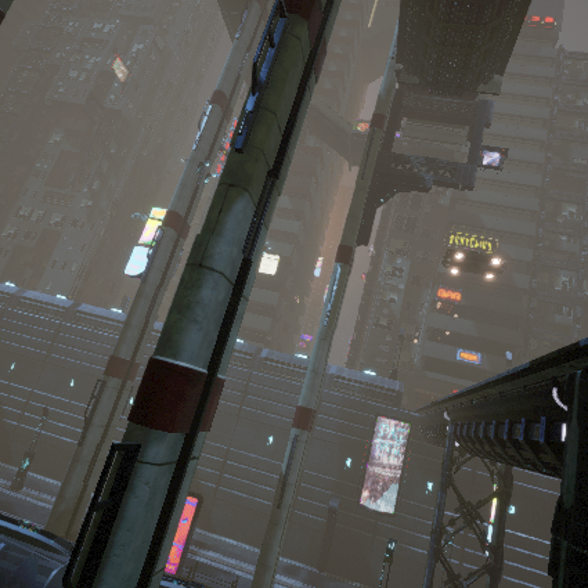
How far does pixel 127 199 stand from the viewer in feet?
221

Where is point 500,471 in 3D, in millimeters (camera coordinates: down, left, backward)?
(7897, -9270, -19677)

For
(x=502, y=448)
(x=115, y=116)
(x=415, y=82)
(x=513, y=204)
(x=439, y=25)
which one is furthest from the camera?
(x=115, y=116)

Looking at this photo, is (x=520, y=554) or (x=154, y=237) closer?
(x=154, y=237)

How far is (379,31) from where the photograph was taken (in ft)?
209

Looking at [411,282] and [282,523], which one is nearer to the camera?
[282,523]

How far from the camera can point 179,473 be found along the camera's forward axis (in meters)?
8.24

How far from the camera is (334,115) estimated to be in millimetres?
48246

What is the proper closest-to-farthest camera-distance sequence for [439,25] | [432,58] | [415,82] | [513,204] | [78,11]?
[439,25], [432,58], [415,82], [513,204], [78,11]

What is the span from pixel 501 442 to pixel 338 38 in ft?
203

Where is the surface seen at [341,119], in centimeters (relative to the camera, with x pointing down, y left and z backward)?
(-1928, -528, -4792)

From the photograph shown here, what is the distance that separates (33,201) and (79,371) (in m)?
35.6

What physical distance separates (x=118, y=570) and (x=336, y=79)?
62574mm

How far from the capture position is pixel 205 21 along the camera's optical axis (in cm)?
7590

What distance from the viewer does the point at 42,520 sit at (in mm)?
27856

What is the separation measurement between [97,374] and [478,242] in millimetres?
38799

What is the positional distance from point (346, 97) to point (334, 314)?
49.2 meters

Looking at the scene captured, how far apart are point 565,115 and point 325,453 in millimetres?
49376

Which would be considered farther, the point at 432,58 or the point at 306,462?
the point at 306,462

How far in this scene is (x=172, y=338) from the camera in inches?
312

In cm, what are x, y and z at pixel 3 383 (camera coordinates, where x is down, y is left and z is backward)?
(764, 2482, -3966)

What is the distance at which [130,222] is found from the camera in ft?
218

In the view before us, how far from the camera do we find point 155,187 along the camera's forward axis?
7067 cm
